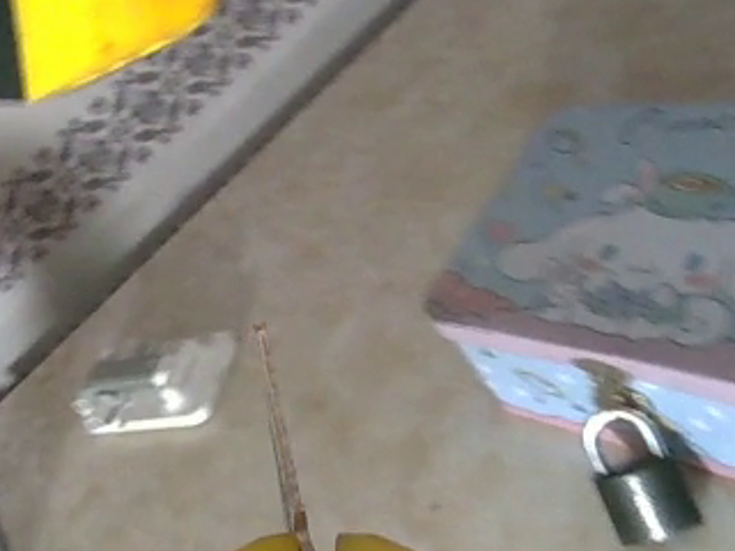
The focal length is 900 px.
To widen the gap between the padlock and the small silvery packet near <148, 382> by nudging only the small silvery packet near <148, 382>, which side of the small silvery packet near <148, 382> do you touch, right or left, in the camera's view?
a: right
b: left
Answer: a
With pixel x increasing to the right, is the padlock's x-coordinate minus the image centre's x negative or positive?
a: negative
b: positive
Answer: b
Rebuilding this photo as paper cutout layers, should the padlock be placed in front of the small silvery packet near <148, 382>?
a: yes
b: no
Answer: a
